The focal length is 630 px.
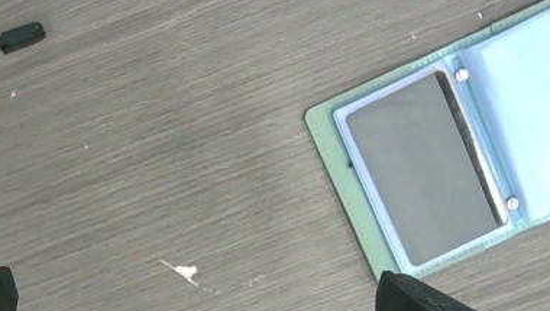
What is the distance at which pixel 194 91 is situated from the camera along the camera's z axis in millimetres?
318

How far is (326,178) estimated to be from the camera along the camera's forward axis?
32.8cm

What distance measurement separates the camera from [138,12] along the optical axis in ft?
1.03

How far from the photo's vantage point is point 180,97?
31.8cm

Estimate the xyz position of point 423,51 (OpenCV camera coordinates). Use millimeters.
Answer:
(73, -52, 329)

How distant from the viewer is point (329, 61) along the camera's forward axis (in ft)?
1.06

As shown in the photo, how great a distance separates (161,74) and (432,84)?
13.4 cm

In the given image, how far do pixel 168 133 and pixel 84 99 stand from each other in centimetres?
4.6

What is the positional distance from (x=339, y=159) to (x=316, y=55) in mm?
54

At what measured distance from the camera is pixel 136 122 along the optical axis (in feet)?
1.04

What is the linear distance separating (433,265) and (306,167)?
0.08 metres

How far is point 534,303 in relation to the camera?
0.34m

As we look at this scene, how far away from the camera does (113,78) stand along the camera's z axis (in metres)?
0.31

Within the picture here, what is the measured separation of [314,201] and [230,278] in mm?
59

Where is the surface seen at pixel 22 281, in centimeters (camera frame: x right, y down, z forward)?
(-13.4, 6.6, 31.4)

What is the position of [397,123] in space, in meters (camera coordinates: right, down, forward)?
(0.060, -0.015, 0.322)

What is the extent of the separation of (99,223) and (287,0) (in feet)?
0.49

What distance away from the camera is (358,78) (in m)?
0.33
